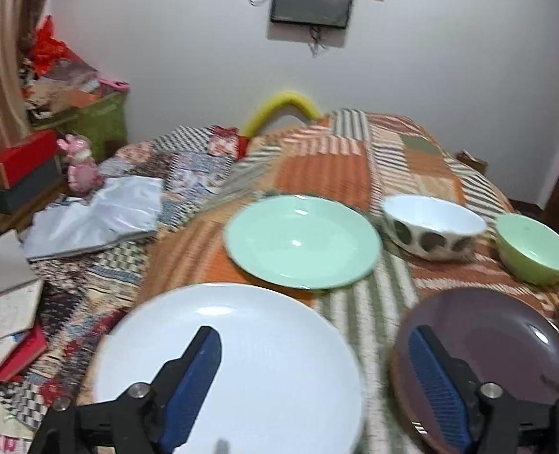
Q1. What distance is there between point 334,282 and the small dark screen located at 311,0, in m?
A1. I'd say 1.498 m.

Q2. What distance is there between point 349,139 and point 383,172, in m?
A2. I'd say 0.162 m.

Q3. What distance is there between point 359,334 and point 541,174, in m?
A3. I'd say 2.516 m.

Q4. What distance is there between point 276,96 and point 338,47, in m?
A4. I'd say 0.439 m.

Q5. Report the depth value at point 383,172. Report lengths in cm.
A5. I'd estimate 57.3 cm.

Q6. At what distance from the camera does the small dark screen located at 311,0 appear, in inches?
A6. That's 46.4 in.

